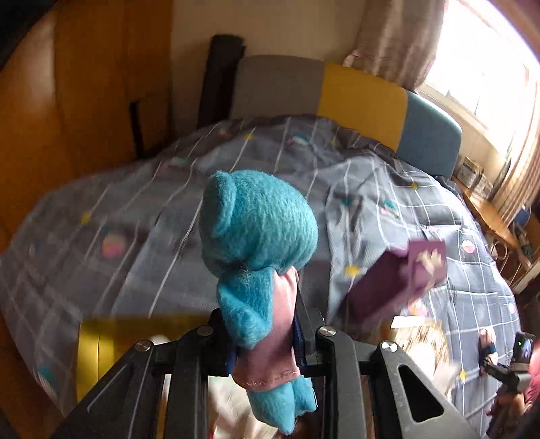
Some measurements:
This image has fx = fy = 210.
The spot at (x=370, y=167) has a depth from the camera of 55 cm.
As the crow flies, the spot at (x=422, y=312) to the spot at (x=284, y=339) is 36 cm.
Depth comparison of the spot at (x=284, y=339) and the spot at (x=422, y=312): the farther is the spot at (x=422, y=312).
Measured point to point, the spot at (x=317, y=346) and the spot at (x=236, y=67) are 104 cm apart.
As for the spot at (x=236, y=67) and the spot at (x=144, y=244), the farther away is the spot at (x=236, y=67).
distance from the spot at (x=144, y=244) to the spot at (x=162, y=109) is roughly 105 cm
